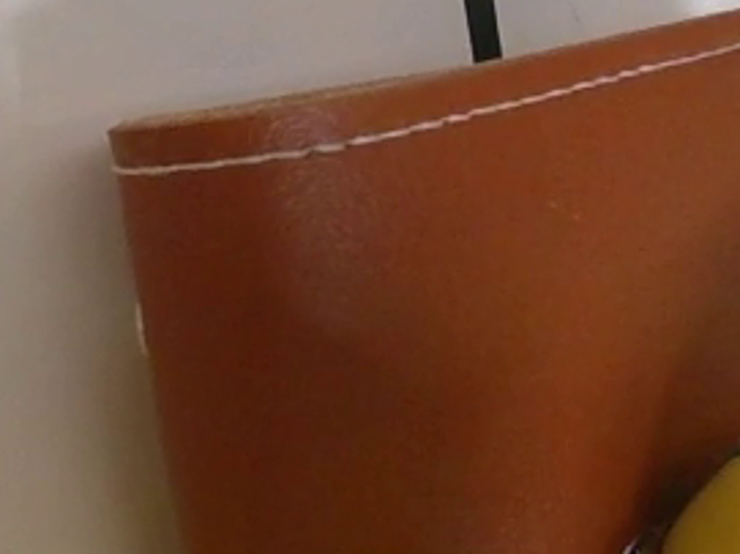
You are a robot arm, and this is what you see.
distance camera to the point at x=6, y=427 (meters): 0.08
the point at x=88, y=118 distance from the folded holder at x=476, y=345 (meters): 0.04
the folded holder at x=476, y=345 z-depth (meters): 0.09
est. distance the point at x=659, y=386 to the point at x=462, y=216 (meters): 0.03
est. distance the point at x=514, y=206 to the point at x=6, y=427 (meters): 0.04
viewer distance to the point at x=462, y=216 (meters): 0.09
